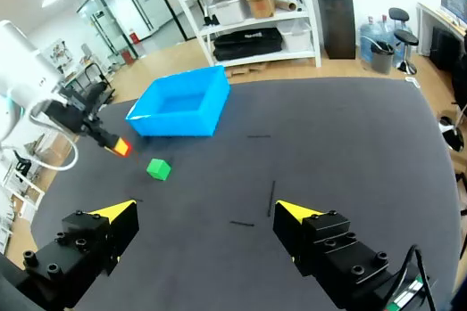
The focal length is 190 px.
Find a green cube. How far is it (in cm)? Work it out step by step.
Location: (158, 169)
Endpoints: (148, 163), (169, 174)
Size in pixels = √((169 − 148)² + (174 − 163)²) = 24 px
Actual size ≈ 4.7 cm
Distance from the camera = focal length × actual size / size in pixels = 190 × 4.7 / 24 = 37.2 cm
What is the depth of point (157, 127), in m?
0.425
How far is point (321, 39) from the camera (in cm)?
161.1
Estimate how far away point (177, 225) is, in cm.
28.7
